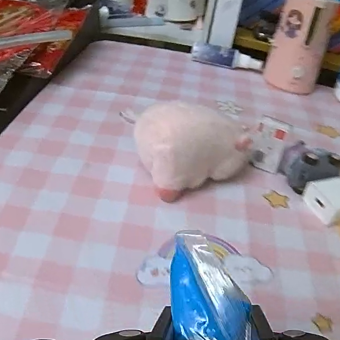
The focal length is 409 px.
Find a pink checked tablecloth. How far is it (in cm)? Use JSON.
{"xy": [62, 201], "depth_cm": 34.0}
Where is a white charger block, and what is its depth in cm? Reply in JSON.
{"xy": [336, 201], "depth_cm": 38.3}
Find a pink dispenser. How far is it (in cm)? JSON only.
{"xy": [298, 40], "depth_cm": 57.1}
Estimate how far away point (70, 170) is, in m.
0.37
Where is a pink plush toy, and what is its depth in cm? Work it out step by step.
Position in the image: (190, 149)
Opposite edges: (140, 160), (240, 123)
Span in the image = √((240 − 140)² + (160 − 123)²) = 107 px
Real span ≈ 9.8 cm
Depth = focal length × real span ÷ span in the image = 409 × 9.8 ÷ 107 = 37.5 cm
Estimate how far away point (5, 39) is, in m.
0.43
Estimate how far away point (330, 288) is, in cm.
32.9
